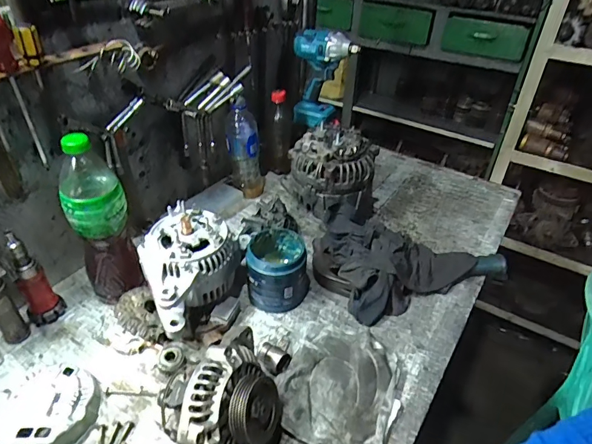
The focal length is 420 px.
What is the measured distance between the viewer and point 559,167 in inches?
50.38

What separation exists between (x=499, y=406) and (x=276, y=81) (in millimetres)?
1385

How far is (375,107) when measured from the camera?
68.41 inches

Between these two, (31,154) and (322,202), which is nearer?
(31,154)

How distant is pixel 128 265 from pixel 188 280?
139 millimetres

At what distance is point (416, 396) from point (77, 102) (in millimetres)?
621

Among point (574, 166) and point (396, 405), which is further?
point (574, 166)

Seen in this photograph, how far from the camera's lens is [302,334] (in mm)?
604

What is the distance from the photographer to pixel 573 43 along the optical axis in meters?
1.15

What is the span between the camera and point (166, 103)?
663mm

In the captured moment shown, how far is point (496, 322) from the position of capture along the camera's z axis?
1.63 metres

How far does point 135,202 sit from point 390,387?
20.93 inches

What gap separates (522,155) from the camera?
1328 mm

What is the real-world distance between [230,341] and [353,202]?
14.59 inches

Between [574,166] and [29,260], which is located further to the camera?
[574,166]

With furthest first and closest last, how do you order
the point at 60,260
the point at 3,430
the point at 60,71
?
1. the point at 60,260
2. the point at 60,71
3. the point at 3,430

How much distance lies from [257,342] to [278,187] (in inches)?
15.75

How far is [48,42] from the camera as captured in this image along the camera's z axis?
543mm

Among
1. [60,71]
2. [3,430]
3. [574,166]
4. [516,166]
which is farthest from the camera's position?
[516,166]

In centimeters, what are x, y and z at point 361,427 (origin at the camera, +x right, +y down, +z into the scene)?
(7.9, 25.0, 50.9)

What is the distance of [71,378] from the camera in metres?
0.53

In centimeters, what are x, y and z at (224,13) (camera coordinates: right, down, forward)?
(-13.0, -37.7, 75.8)

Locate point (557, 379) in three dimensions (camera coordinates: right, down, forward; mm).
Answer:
(971, 585, 1554)
